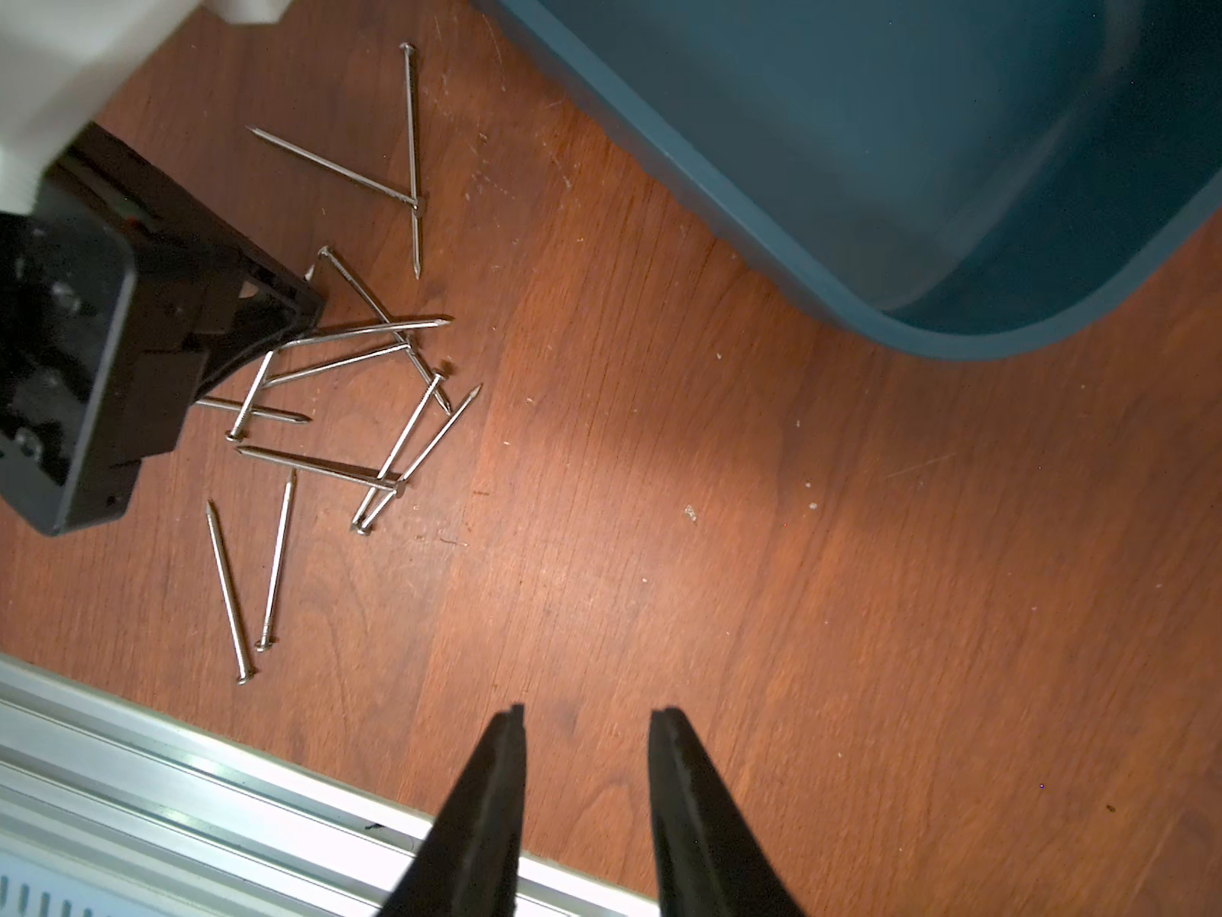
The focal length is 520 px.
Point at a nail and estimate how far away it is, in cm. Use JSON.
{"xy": [216, 533], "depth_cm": 21.2}
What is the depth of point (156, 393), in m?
0.125
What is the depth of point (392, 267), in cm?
19.5
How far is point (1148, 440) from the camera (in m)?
0.184
